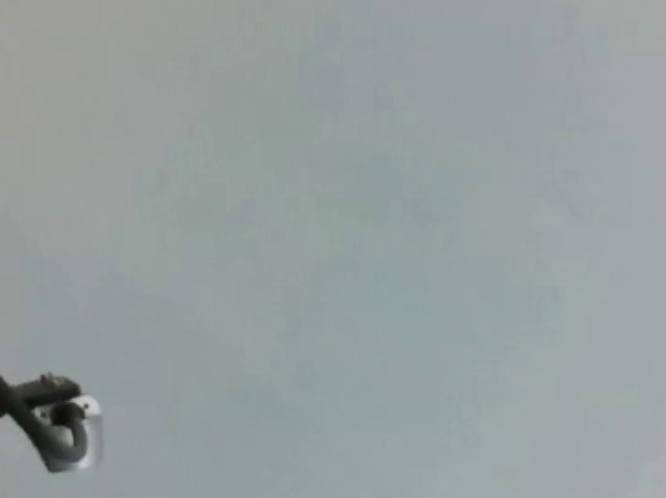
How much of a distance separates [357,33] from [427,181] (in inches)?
3.44

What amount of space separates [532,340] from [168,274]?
0.700ft

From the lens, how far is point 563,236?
1.933ft

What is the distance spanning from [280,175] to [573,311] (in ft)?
0.583

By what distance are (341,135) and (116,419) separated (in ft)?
0.718

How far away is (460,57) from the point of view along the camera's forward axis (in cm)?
59.8

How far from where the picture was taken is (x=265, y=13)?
0.625 meters

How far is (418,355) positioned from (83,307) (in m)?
0.204

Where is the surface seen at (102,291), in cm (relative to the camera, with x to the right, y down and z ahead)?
(-13.7, 2.5, 66.3)

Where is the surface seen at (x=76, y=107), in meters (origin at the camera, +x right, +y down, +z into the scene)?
(-0.148, -0.081, 0.659)

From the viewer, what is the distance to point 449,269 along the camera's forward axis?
1.991 ft

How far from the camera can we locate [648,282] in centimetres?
57.9

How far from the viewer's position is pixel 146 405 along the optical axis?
2.170 feet

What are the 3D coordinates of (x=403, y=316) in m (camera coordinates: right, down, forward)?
(0.039, 0.038, 0.616)

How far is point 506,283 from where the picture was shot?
59.9 cm

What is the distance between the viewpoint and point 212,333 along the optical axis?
2.122 ft

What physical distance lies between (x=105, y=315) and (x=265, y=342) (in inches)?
3.96

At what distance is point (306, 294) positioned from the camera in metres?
0.630
